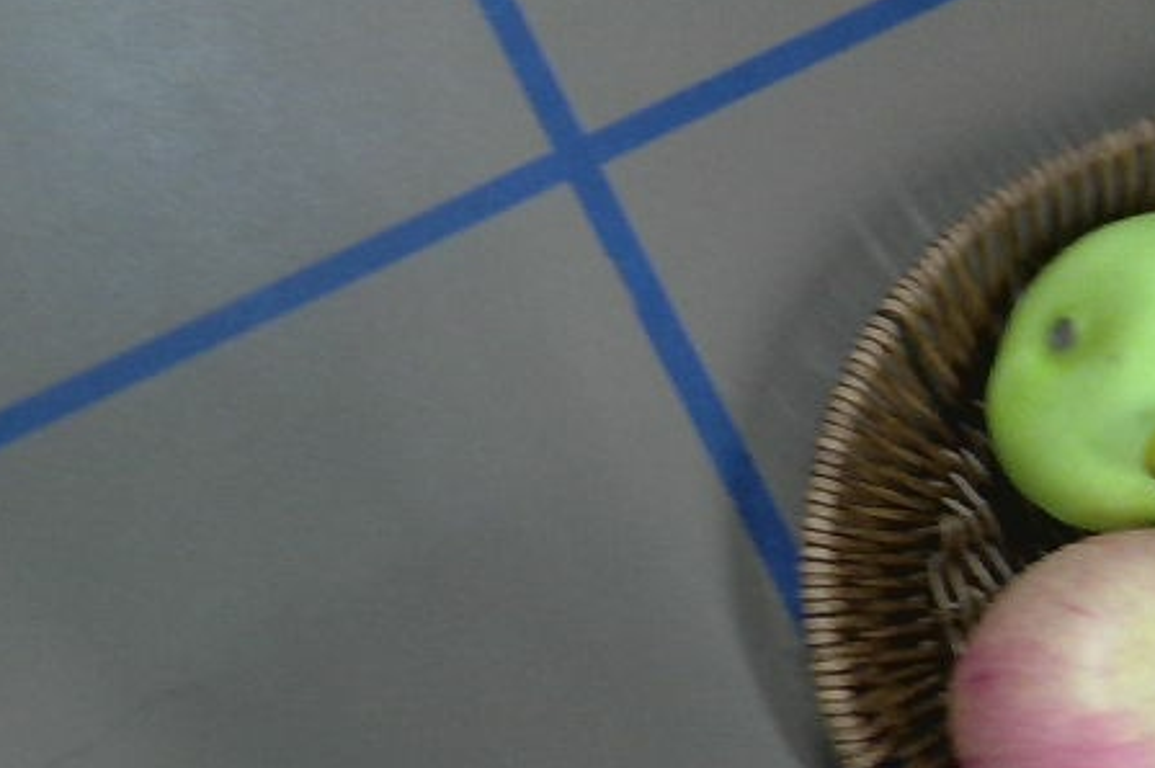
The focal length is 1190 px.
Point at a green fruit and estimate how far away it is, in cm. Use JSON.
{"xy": [1109, 372], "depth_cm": 25.4}
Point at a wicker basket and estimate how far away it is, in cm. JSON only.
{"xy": [913, 521], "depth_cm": 28.2}
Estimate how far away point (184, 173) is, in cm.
32.8
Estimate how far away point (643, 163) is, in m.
0.329
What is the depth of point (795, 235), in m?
0.325
